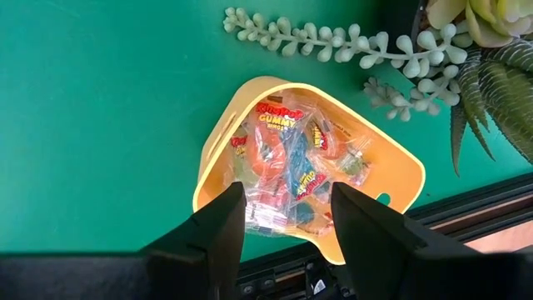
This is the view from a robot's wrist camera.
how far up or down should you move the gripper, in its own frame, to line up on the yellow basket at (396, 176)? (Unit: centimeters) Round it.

down by 4

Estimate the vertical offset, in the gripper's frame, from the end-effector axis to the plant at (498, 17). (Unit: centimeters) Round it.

up by 7

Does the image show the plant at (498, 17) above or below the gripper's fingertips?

above

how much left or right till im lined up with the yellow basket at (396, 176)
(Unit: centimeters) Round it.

right by 9

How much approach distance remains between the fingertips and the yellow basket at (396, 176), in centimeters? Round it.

9

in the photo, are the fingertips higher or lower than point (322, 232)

higher

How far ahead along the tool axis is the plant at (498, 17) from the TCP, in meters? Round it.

0.04

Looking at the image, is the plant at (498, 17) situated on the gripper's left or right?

right

